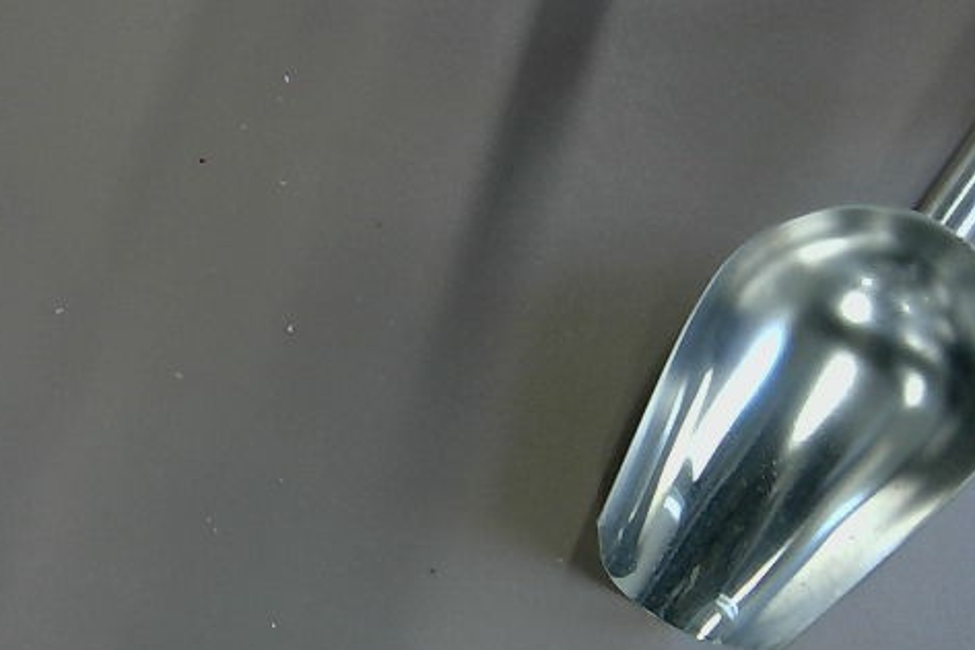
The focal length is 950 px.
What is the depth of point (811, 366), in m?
0.298
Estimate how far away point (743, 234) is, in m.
0.332
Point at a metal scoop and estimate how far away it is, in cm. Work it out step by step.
Pixel: (831, 397)
Edge pixels: (736, 252), (956, 493)
Apparent size = √((956 - 736)² + (493 - 252)²) = 326 px
Real size ≈ 9.6 cm
Distance = focal length × real size / apparent size = 950 × 9.6 / 326 = 28.0 cm
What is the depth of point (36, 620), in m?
0.328
